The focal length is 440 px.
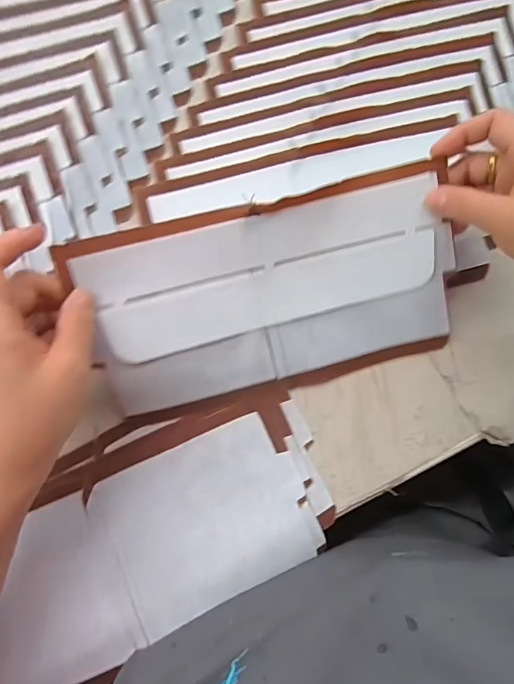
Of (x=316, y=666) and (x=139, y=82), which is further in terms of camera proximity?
(x=139, y=82)

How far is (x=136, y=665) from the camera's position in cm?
21.9

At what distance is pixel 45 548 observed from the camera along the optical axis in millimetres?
281

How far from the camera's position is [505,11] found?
34.9 centimetres

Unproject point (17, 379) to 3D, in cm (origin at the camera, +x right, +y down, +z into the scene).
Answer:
(-11.8, 1.9, 21.9)

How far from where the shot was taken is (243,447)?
29.4cm

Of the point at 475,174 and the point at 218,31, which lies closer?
the point at 475,174

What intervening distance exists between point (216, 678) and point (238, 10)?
442 millimetres

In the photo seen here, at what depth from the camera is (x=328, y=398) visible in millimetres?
304

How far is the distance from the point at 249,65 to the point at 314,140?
0.267 feet

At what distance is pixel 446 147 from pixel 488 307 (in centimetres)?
11.3

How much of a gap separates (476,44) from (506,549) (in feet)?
1.307

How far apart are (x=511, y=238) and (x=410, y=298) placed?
0.072 meters

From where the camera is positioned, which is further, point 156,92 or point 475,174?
point 156,92

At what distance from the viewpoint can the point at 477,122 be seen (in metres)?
0.264

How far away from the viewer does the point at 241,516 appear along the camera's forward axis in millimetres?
285

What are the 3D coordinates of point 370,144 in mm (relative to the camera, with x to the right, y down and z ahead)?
(81, -142, 318)

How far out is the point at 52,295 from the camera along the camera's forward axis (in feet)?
0.836

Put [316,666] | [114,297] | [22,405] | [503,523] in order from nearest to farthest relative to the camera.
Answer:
[316,666] < [22,405] < [114,297] < [503,523]

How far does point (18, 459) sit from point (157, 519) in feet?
0.329

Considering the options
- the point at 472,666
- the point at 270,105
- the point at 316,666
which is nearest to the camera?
the point at 472,666

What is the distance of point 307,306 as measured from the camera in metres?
0.296

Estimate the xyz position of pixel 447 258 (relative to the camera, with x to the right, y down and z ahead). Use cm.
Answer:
(12.5, -5.5, 29.1)
